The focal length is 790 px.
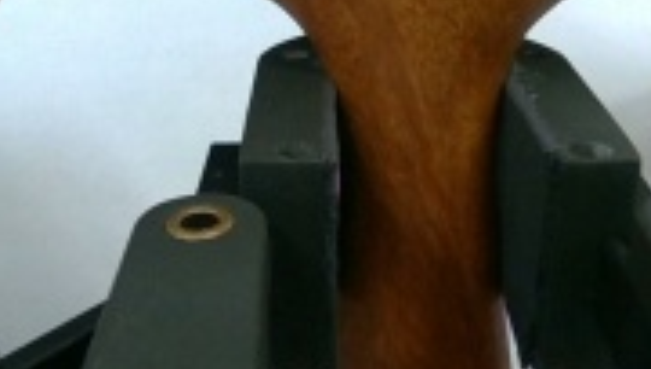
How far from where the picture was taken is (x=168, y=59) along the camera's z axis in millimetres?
323

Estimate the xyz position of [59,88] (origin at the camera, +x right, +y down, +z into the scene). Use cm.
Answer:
(-10.2, -3.7, 30.4)

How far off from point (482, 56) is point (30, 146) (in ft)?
0.73

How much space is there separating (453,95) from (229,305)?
40mm

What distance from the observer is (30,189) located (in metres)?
0.26

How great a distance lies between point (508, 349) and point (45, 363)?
2.03 inches

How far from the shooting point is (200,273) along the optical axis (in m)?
0.07

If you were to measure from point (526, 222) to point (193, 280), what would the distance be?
3.6 cm

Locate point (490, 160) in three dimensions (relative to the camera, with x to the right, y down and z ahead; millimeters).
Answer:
(19, -3, 92)

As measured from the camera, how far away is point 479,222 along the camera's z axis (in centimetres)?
9.1

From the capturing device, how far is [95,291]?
227 mm

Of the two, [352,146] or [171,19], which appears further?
[171,19]

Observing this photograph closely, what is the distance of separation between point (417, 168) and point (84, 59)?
0.26 metres

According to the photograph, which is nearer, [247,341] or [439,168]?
[247,341]

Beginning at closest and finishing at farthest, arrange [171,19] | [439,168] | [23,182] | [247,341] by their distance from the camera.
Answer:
[247,341] < [439,168] < [23,182] < [171,19]

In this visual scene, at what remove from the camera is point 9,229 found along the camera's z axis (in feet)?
0.80

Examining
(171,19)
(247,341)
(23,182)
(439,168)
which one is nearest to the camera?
(247,341)

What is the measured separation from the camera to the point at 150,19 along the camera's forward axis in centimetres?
34.7

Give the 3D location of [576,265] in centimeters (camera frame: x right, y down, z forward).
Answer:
(2.5, 0.8, 7.9)

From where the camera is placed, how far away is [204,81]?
31.1 centimetres

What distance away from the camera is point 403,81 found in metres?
0.09

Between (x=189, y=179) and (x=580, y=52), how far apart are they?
0.18m
